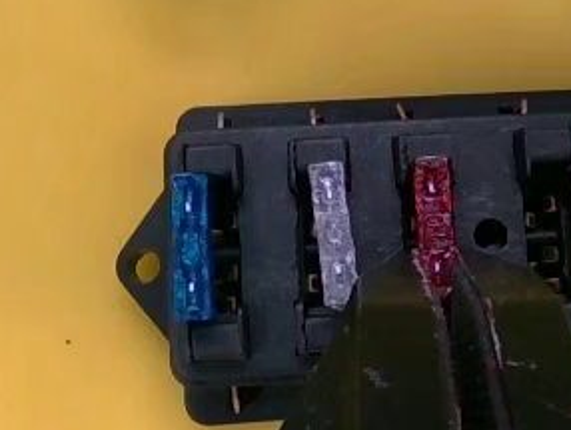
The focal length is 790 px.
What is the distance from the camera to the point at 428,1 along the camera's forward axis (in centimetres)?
14.2

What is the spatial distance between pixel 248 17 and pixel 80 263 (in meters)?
0.052

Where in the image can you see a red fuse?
[428,195]

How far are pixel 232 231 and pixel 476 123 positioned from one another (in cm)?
3.8

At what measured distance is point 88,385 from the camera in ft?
0.432

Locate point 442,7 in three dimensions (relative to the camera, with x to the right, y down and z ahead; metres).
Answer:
(0.029, -0.038, 0.142)

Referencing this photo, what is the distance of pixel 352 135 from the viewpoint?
111 millimetres

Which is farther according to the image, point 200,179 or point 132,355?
point 132,355

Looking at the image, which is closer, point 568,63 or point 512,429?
point 512,429

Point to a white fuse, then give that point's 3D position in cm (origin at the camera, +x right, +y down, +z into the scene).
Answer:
(330, 225), at (0.6, 0.1, 10.8)

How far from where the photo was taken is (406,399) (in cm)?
6.4

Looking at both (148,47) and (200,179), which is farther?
(148,47)

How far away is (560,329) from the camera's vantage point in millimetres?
73

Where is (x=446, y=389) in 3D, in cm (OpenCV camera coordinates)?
(1.4, 1.5, 6.5)

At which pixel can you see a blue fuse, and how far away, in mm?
(190, 249), 107 mm

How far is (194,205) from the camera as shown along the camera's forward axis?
108mm

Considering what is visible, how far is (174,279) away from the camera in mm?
107

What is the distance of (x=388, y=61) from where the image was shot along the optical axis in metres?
0.141

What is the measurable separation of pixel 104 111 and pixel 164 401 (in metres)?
0.051

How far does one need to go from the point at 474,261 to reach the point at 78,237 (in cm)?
6.9
